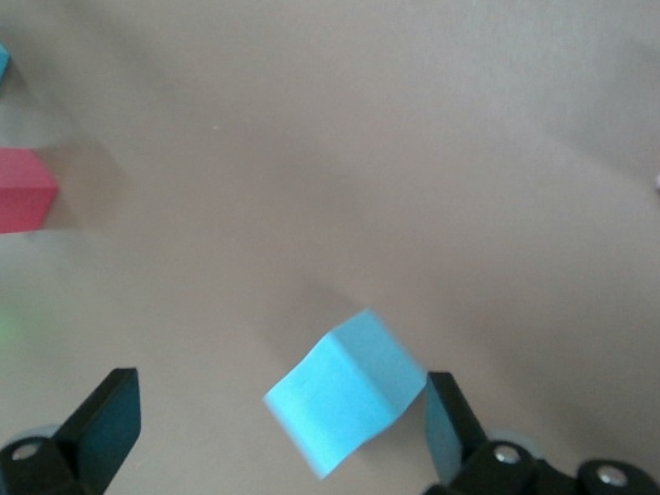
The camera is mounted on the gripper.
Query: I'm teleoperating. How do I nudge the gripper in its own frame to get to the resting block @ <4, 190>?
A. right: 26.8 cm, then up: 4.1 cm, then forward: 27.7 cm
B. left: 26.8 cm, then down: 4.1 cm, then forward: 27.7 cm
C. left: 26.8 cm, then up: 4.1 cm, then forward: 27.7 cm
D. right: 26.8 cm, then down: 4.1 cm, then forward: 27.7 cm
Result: C
